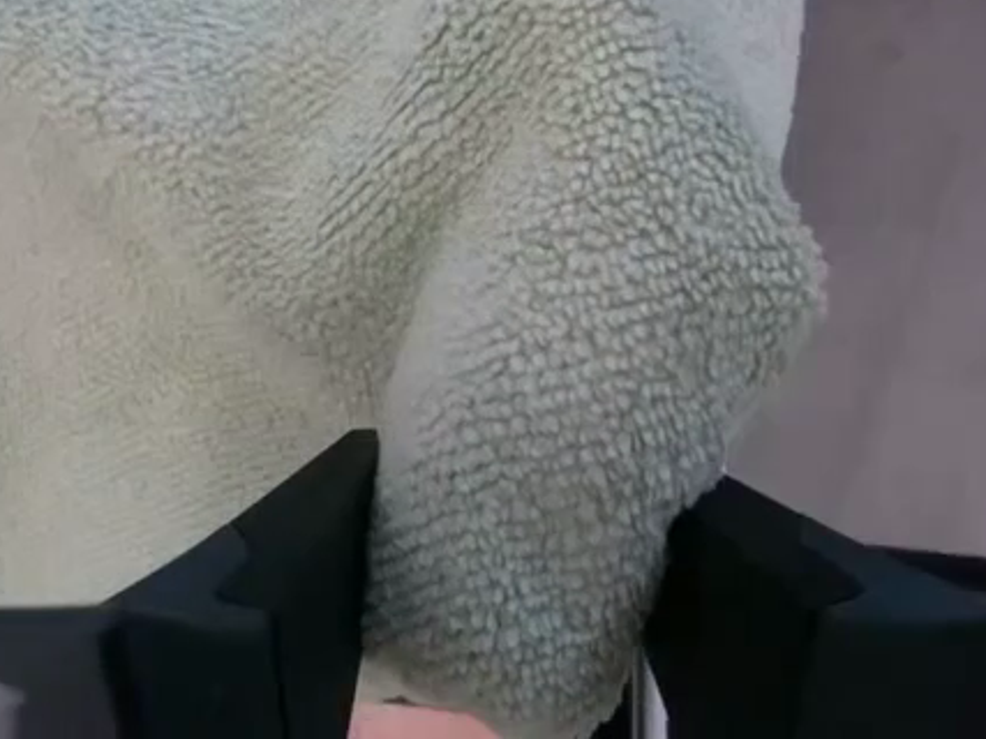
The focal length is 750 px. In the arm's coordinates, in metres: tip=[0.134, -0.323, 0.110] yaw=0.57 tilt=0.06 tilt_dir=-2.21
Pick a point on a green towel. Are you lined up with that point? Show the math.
Green towel: at (539, 439)
Where the gripper would land: (487, 461)
Error right in the image ~ 0.004 m
Error up in the image ~ 0.019 m
Image right, in the arm's axes = (cos(yaw), sin(yaw)) = (cos(0.57), sin(0.57)) = (0.842, 0.540)
Image up, in the arm's axes = (-sin(yaw), cos(yaw)) = (-0.540, 0.842)
Move = error right * image right + error up * image up = 0.004 * (0.842, 0.540) + 0.019 * (-0.540, 0.842) = (-0.007, 0.018) m
Target = tip + move = (0.134, -0.323) + (-0.007, 0.018) = (0.127, -0.305) m
Length of the move = sqrt((-0.007)**2 + 0.018**2) = 0.019 m
Lined up (within 0.02 m)? 0.019 < 0.02, so yes
